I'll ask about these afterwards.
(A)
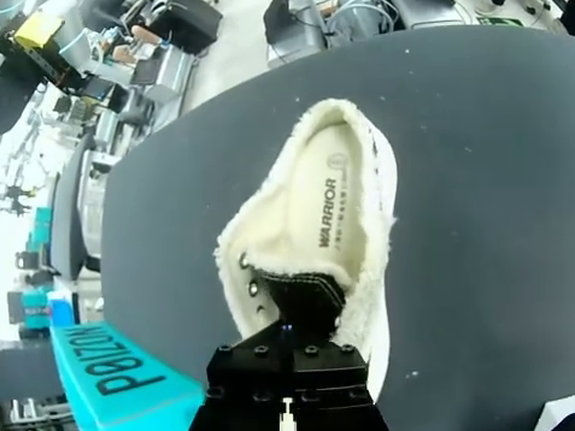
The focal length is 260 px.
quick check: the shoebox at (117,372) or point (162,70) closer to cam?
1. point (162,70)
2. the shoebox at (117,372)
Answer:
2.
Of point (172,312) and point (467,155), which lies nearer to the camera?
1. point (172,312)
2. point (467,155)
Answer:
2.
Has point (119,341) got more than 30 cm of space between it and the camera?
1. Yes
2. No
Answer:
1.
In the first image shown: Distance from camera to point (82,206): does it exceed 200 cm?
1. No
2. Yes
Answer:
1.
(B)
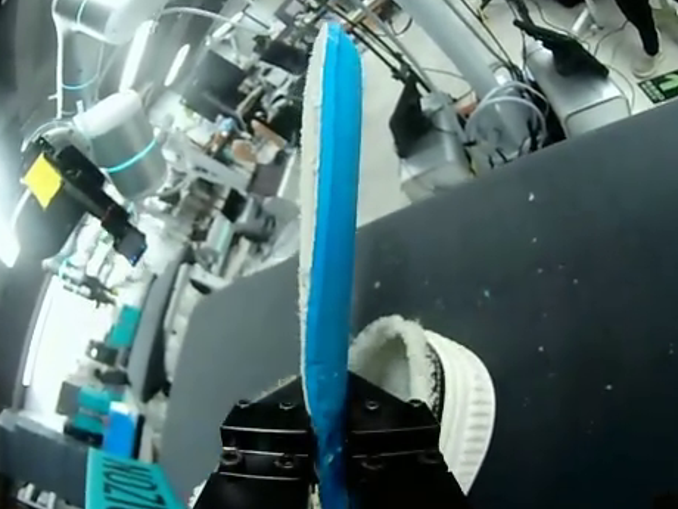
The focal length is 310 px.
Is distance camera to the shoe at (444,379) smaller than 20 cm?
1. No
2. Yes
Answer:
2.
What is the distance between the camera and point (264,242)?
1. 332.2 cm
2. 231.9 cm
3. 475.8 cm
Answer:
2.
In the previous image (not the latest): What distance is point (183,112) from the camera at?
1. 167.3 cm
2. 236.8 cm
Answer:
1.
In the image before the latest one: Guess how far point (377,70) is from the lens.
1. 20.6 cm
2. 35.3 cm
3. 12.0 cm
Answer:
1.
